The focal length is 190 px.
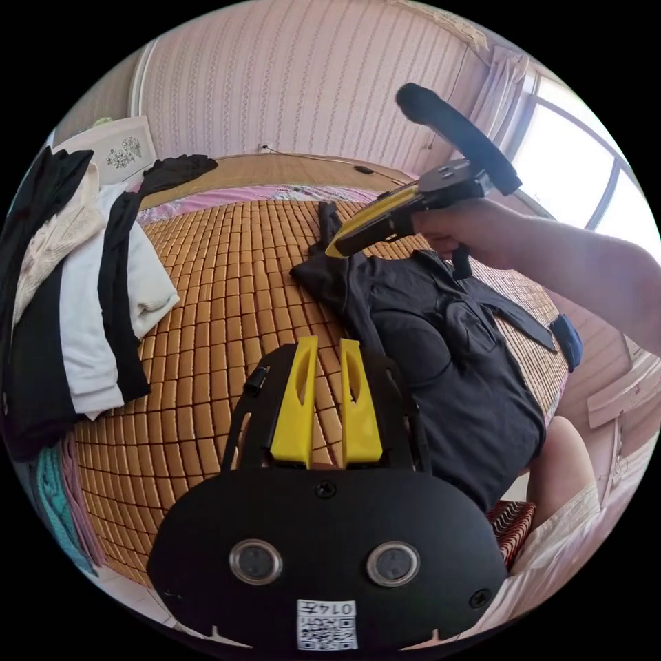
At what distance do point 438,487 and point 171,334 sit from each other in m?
0.335

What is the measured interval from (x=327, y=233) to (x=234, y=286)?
24.3 cm

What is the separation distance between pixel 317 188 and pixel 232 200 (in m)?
0.331

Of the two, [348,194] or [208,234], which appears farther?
[348,194]

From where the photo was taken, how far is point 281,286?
0.309 metres

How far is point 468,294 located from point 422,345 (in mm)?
266

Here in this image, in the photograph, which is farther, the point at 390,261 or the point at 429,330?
the point at 390,261

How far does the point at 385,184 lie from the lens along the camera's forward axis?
0.845 m

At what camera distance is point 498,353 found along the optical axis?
1.027 feet

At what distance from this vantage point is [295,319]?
11.08 inches

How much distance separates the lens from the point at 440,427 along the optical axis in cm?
23.1

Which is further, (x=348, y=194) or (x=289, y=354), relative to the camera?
(x=348, y=194)

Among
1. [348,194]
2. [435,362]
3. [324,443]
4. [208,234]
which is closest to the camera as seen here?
[324,443]

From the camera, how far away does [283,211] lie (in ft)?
1.515

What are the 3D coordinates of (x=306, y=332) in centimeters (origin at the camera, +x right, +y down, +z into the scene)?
(-3.6, -0.8, 27.4)

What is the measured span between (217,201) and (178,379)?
59.7cm

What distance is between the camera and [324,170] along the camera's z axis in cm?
82.7

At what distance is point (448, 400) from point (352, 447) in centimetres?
26.0

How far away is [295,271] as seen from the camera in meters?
0.314

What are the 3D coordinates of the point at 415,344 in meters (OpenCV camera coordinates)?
(0.124, 0.009, 0.273)

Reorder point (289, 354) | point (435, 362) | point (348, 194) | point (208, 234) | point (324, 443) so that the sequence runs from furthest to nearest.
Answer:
point (348, 194) → point (208, 234) → point (435, 362) → point (324, 443) → point (289, 354)

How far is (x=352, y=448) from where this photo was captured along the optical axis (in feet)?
0.204

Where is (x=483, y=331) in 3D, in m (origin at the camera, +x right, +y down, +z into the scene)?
(0.314, -0.014, 0.331)
